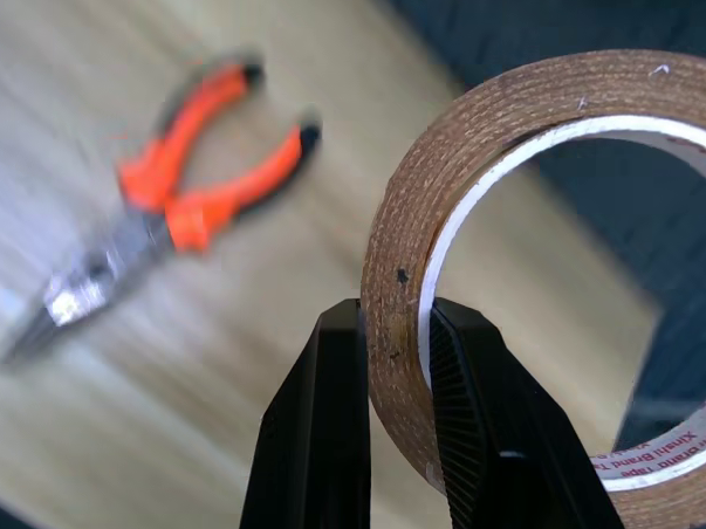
<question>How far is the tape at (528, 282) from me, looking through this camera?</question>
<answer>28.3 cm.</answer>
<question>What is the distance between the tape at (528, 282) and the surface at (28, 345), measured point to point?</question>
<answer>Roughly 25.6 cm.</answer>
<question>In this picture, how far from the camera is the surface at (266, 137)?</question>
<answer>The depth is 22.4 cm.</answer>
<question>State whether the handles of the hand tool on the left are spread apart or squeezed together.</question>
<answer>Spread apart</answer>
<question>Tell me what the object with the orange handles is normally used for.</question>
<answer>It is used for gripping, bending or cutting things such as wire.</answer>
<question>What's the straight distance from the surface at (266, 137) over to the surface at (41, 186)?</question>
<answer>9.8 cm</answer>
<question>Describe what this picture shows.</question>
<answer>A black gripper holds a roll of brown tape by its rim above a light wooden surface, where a blurry pair of pliers with orange and black handles lies.</answer>
